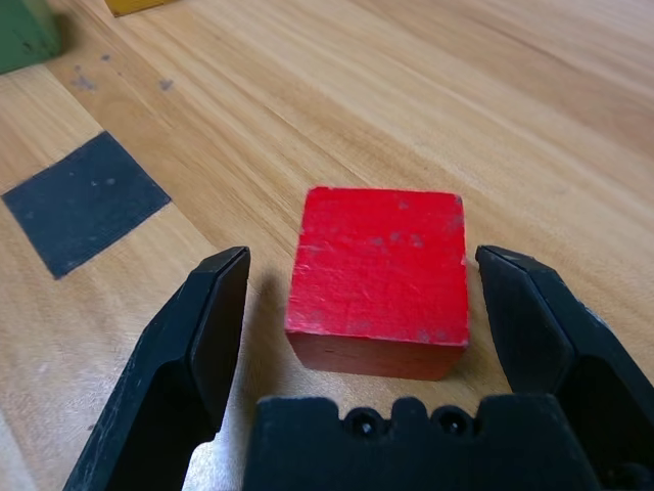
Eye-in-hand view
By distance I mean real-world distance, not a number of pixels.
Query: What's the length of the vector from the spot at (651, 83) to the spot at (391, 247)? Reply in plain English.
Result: The segment joining the spot at (651, 83) and the spot at (391, 247) has a length of 15.9 centimeters.
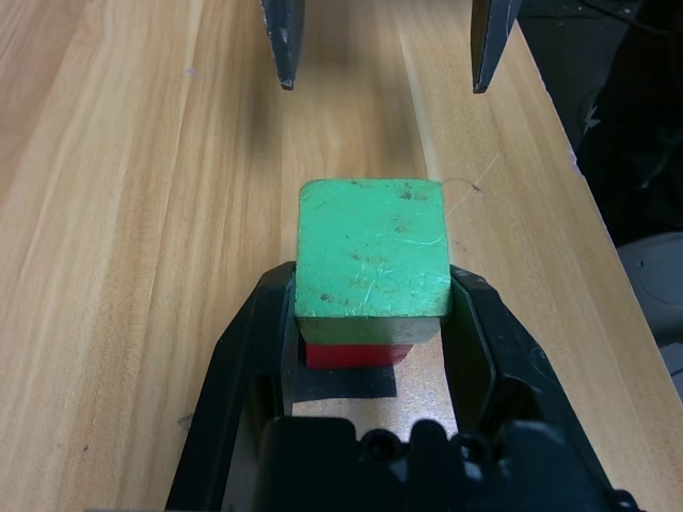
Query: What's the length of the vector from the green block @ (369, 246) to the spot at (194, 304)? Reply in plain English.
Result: The segment joining the green block @ (369, 246) and the spot at (194, 304) has a length of 10.6 centimeters.
